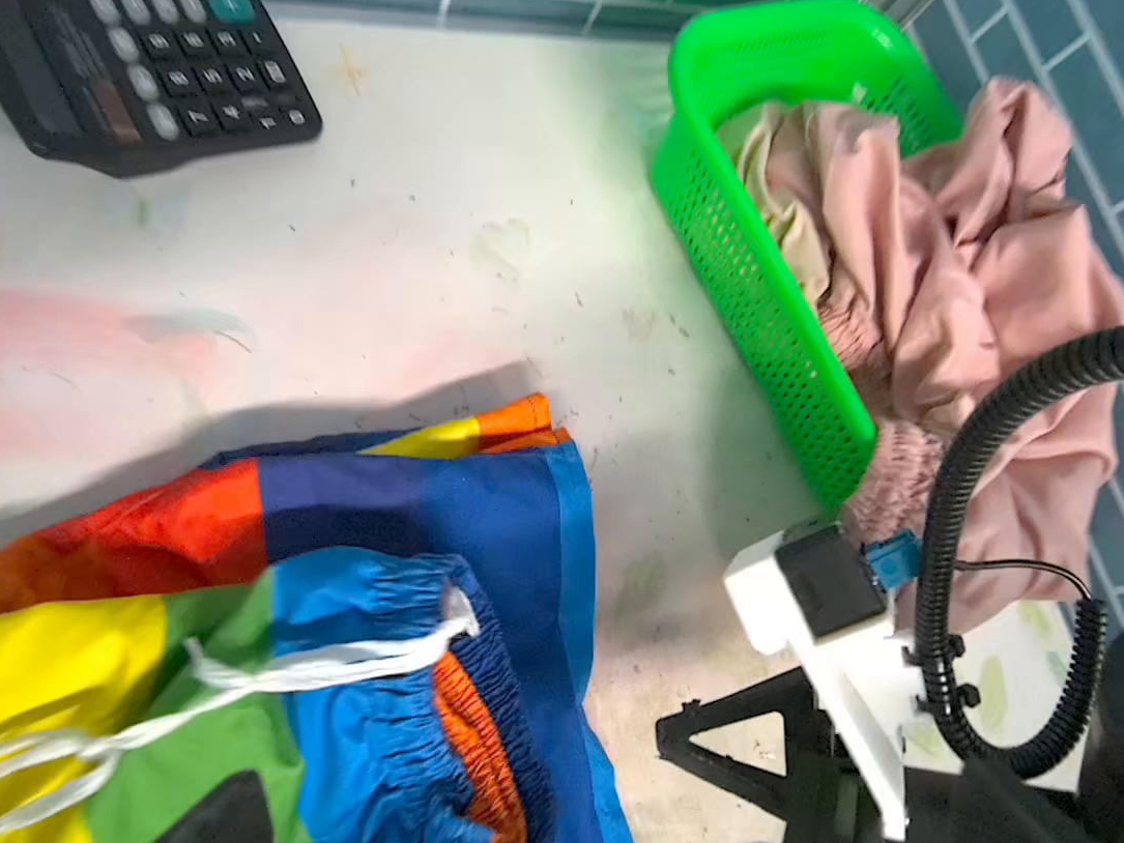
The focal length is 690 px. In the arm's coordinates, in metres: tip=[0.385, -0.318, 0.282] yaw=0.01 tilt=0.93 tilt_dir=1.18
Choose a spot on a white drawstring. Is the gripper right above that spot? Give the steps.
White drawstring: at (376, 658)
Going straight down, the gripper lands at: (355, 720)
Gap right in the picture ≈ 0.004 m
Gap up in the picture ≈ 0.020 m
Picture right, in the arm's axes = (cos(yaw), sin(yaw)) = (cos(0.01), sin(0.01)) = (1.000, 0.010)
Picture up, in the arm's axes = (-sin(yaw), cos(yaw)) = (-0.010, 1.000)
Move = gap right × picture right + gap up × picture up = 0.004 × (1.000, 0.010) + 0.020 × (-0.010, 1.000) = (0.004, 0.020) m
Target = tip + move = (0.385, -0.318) + (0.004, 0.020) = (0.389, -0.298) m
Distance to move = √(0.004² + 0.020²) = 0.02040 m
Lined up (within 0.02 m)? 0.02040 ≥ 0.02, so no
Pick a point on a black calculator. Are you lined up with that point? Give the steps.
Black calculator: at (127, 45)
Going straight down, the gripper lands at: (355, 720)
Gap right in the picture ≈ -0.134 m
Gap up in the picture ≈ 0.288 m
Picture right, in the arm's axes = (cos(yaw), sin(yaw)) = (cos(0.01), sin(0.01)) = (1.000, 0.010)
Picture up, in the arm's axes = (-sin(yaw), cos(yaw)) = (-0.010, 1.000)
Move = gap right × picture right + gap up × picture up = -0.134 × (1.000, 0.010) + 0.288 × (-0.010, 1.000) = (-0.137, 0.287) m
Target = tip + move = (0.385, -0.318) + (-0.137, 0.287) = (0.248, -0.031) m
Distance to move = √((-0.137)² + 0.287²) = 0.318 m
Lined up (within 0.02 m)? 0.318 ≥ 0.02, so no
